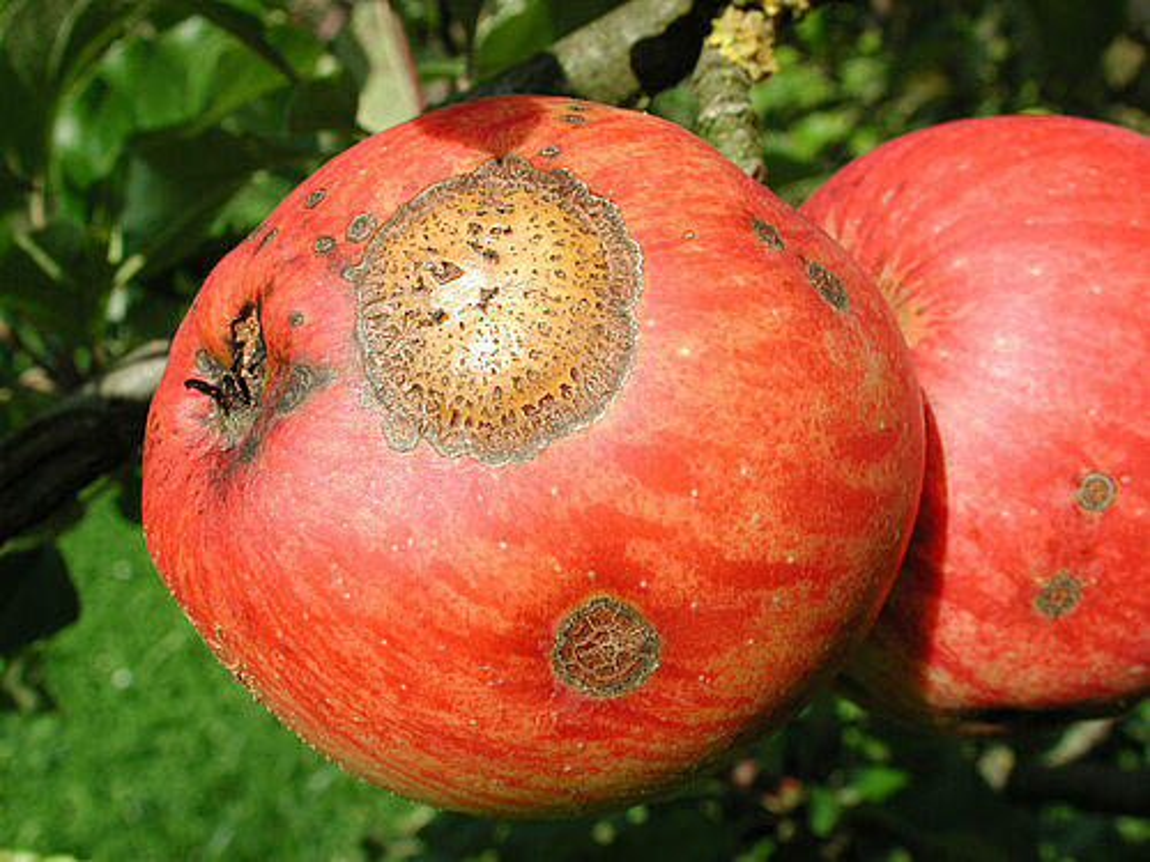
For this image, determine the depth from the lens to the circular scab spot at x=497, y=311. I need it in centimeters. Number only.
15.5

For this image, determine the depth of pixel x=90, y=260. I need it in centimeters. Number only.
23.3

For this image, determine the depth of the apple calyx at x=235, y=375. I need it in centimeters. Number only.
17.3

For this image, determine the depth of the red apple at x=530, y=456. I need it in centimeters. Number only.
15.2

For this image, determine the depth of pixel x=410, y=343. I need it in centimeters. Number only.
15.7

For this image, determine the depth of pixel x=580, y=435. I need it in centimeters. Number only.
15.2

